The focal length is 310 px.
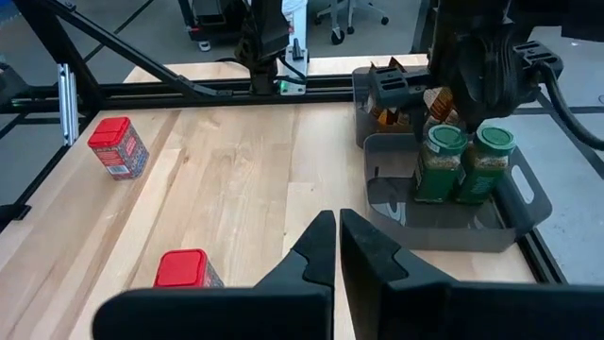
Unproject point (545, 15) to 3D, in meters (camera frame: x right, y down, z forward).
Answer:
(0.180, -0.116, 0.226)

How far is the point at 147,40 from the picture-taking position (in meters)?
2.815

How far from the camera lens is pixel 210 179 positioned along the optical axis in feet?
1.628

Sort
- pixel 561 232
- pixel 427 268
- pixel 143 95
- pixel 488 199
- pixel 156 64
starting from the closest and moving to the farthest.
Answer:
pixel 427 268
pixel 488 199
pixel 156 64
pixel 143 95
pixel 561 232

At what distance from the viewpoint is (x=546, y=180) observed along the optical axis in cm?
151.3

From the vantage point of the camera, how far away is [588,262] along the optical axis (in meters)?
1.211

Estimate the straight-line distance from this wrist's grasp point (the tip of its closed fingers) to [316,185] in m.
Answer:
0.366

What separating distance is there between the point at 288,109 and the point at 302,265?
57.2cm

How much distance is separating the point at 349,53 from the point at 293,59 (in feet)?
6.661

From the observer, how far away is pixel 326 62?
2.375 ft

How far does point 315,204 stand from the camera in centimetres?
45.0

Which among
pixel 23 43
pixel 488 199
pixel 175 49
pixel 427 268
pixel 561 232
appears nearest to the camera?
pixel 427 268

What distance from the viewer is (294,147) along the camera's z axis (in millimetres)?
537

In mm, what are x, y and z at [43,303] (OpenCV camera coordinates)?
(-318, 162, 370)

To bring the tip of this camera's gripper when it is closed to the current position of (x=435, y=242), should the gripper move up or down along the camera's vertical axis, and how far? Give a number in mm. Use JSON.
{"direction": "down", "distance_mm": 68}

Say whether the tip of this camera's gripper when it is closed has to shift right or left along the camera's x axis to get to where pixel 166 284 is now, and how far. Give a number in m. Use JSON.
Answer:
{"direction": "left", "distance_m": 0.143}

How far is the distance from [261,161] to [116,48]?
0.339 meters

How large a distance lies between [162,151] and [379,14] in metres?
3.091

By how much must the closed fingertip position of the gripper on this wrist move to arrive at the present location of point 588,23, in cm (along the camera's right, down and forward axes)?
(18.9, -12.2, 10.3)

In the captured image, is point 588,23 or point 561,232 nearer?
point 588,23

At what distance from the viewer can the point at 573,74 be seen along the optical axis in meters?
2.181

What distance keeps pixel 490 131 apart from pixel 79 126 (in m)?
0.720

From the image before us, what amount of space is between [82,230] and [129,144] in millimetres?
145

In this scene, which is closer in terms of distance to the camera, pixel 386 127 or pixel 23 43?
pixel 386 127

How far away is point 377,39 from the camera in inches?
105.74

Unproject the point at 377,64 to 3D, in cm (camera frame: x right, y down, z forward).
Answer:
(16.9, -24.6, 70.3)

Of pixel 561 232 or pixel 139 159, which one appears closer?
pixel 139 159
